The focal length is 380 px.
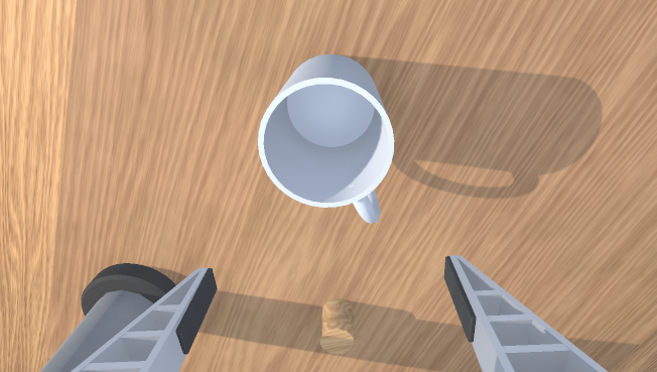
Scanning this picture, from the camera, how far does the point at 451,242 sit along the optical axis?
0.337 m

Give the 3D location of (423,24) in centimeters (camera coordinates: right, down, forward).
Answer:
(6.6, -11.1, 26.2)

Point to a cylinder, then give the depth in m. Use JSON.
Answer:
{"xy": [337, 327], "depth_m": 0.336}

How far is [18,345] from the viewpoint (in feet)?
5.453

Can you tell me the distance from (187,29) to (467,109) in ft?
0.690

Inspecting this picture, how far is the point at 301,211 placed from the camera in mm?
329

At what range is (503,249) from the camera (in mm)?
338

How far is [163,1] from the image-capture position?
263mm

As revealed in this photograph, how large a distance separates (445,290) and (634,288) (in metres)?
0.182

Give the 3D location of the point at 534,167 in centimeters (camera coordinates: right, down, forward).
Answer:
(16.9, -1.4, 30.4)

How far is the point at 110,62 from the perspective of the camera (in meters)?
0.281

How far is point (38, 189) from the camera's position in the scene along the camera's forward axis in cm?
132.9

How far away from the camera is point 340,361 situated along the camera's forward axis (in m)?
0.407

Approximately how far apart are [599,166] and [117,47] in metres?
0.381

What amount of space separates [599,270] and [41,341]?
6.757 ft

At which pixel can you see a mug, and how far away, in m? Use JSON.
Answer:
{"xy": [329, 136], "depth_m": 0.295}
